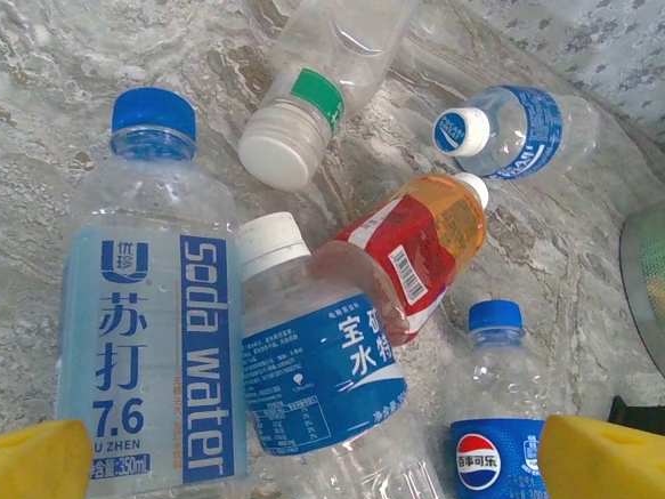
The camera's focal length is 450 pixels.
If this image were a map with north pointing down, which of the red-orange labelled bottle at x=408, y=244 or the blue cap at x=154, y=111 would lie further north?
the red-orange labelled bottle

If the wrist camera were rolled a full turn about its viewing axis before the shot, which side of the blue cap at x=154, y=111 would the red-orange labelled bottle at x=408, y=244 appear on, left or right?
right

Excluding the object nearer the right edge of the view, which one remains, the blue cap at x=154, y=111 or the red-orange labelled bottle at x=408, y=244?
the blue cap

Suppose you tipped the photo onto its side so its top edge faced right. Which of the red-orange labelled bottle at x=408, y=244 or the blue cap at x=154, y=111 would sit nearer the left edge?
the red-orange labelled bottle

